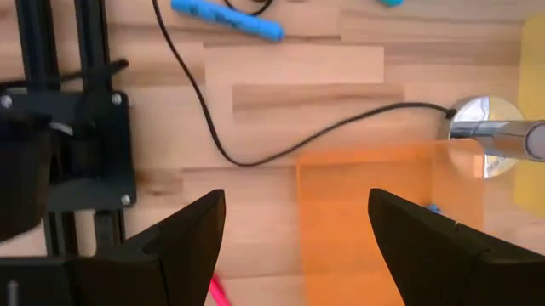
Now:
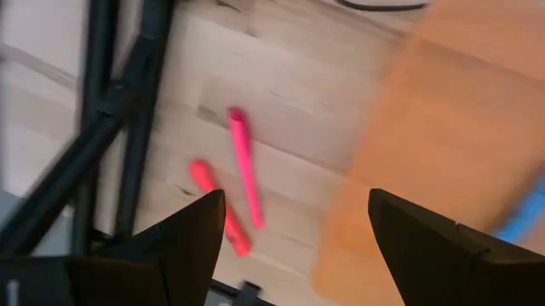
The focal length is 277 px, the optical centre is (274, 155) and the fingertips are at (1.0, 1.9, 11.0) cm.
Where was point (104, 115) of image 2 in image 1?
out of view
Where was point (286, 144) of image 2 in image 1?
[247, 271]
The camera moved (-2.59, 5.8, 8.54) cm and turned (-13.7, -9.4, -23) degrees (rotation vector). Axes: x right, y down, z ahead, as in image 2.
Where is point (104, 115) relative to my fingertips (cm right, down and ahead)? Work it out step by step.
Match in image 1: out of view, so can't triangulate
Estimated depth ≈ 23.1 cm
Right of the camera ≈ -14.4 cm
Down from the camera ≈ -3.4 cm
From the fingertips = (right, down, depth) - fingertips = (-14.4, -3.4, 23.1) - (1.0, 1.9, 11.0) = (-15.4, -5.3, 12.1) cm
Between the fingers? no
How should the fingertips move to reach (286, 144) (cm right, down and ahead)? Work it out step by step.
Match in image 1: (247, 271)
Lens distortion: small
With the camera's turn undone = (247, 271) rotated by (13.7, 9.4, 23) degrees = (264, 190)
Shift in y = 190 - 144 = 46 px
Pixels from centre = 190 - 155 = 35 px
Depth = (focal length * move down - pixels from centre * move ahead) / shift = (277 * 5.8 - 35 * 8.54) / 46 = (1606.6 - 298.9) / 46 = 1307.7 / 46 = 28.4 cm
Right of the camera = (x - centre x) * depth / focal length = (286 - 274) * 28.4 / 277 = 1.2 cm
Down from the camera = (y - centre y) * depth / focal length = (144 - 155) * 28.4 / 277 = -1.1 cm
From the fingertips = (right, down, depth) - fingertips = (1.2, -1.1, 28.4) - (1.0, 1.9, 11.0) = (0.2, -3.0, 17.4) cm
Between the fingers? no
